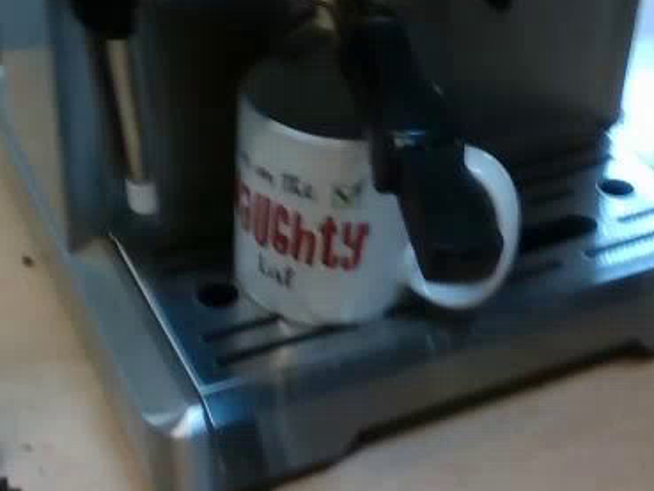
The distance from the camera to the spot at (68, 350) minus the distance to the white mug at (309, 234) comes out to nine centimetres.
For the drip tray at (640, 234) versus the spot at (139, 43), closer to the camera is the spot at (139, 43).
From where the picture was taken, the spot at (192, 52) is about forty-five centimetres away.
From the drip tray at (640, 234) to the white mug at (309, 234) it is nineteen centimetres.
